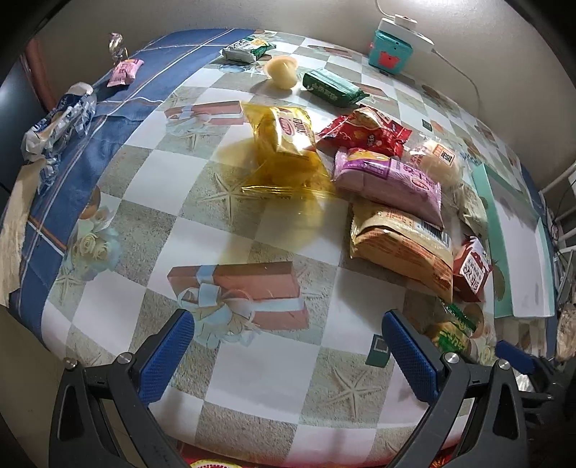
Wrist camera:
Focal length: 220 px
Tell me how far into the scene the spot at pixel 178,381 sits, measured from the camera. -> 120 millimeters.
How far from the camera would you say the spot at pixel 305,93 is? -> 239 millimeters.
How far away does the spot at pixel 108,310 sit from the point where this was shot? -> 126 millimeters.
How much distance lies between the spot at pixel 303,82 and the spot at pixel 441,134, point to point? -> 242 millimeters.
Need depth of the spot at pixel 210,196 from the camera. -> 171 millimeters.
